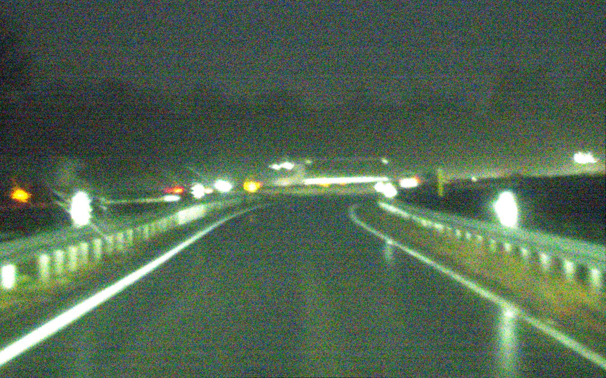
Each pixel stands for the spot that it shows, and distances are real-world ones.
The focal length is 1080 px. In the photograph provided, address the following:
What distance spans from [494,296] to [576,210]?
4121 centimetres

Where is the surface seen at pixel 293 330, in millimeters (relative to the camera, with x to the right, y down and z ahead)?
(-79, 1525, 11427)

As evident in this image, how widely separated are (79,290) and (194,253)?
7820 mm

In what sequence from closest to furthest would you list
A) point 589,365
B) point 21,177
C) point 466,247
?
point 589,365 → point 466,247 → point 21,177

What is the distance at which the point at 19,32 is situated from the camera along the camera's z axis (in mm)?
28590

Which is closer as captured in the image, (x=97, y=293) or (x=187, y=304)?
(x=187, y=304)

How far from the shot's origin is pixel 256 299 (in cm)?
1430

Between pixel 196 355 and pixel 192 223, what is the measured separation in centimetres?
2666

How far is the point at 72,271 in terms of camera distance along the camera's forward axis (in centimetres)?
1709

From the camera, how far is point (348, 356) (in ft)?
31.7

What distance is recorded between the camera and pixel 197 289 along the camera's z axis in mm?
15023

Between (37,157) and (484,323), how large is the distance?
68.9m

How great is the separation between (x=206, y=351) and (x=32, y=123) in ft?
59.7

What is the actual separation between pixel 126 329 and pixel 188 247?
1354 centimetres

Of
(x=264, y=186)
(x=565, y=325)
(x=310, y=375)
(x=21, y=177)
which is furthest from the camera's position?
(x=21, y=177)

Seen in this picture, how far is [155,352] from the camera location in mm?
9720

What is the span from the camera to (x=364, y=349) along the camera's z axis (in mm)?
10018

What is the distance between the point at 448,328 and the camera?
448 inches

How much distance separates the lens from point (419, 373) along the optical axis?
8.61 m

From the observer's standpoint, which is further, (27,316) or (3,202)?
(3,202)

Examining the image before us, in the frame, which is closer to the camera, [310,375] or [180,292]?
[310,375]

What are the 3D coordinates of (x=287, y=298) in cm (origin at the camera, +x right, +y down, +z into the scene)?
(-18, 148, 1415)

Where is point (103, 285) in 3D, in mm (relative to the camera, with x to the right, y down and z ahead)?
(-2928, 1484, 16005)
